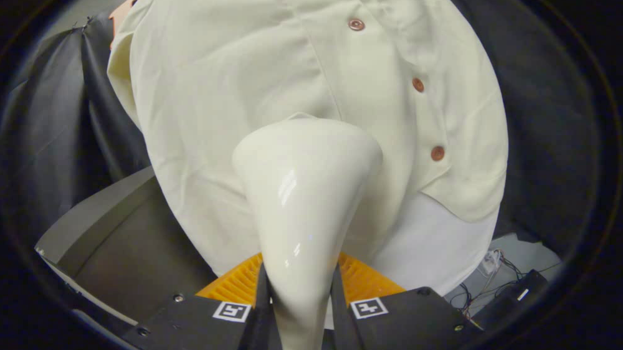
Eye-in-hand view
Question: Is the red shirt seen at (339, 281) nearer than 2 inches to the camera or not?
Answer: no red shirt visible

